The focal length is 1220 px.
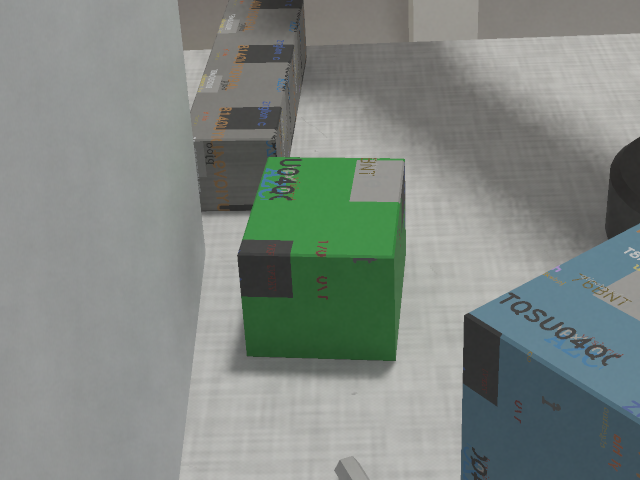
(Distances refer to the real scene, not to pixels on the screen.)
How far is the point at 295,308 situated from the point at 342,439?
2.26 inches

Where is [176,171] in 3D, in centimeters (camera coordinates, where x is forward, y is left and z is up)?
(46.5, 5.5, 2.6)

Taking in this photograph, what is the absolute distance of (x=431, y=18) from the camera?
190.9 centimetres

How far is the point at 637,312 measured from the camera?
0.955ft

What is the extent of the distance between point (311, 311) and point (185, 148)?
8.7cm

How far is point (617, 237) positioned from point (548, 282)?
2.9 centimetres

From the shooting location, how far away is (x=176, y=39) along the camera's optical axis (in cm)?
48.5

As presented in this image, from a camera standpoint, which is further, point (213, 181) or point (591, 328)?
point (213, 181)

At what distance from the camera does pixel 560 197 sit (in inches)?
23.10

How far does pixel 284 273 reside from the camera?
0.465 meters

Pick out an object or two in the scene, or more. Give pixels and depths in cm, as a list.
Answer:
- box (247, 99): 60.6 cm

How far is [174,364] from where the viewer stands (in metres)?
0.432

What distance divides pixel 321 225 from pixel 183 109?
0.076m

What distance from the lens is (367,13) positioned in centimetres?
258.9

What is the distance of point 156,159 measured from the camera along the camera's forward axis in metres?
0.412

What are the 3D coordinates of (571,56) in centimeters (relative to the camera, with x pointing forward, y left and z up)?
(73.0, -15.1, 11.0)

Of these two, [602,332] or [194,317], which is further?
[194,317]

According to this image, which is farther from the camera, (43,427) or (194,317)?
(194,317)
